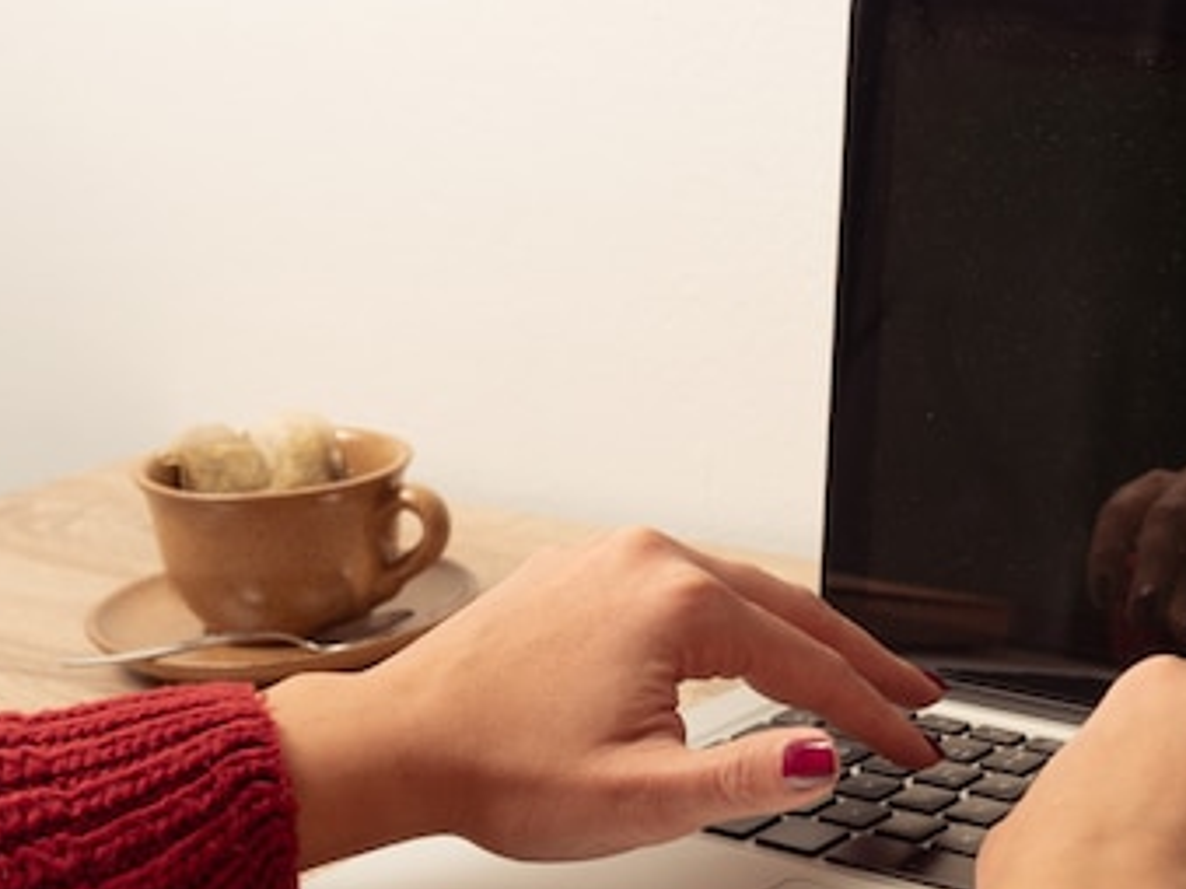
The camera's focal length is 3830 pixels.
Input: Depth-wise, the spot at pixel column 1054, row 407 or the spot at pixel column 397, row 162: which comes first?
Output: the spot at pixel column 1054, row 407
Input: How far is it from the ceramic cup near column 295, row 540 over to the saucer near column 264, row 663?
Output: 38 millimetres
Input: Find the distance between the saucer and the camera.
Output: 1147 millimetres
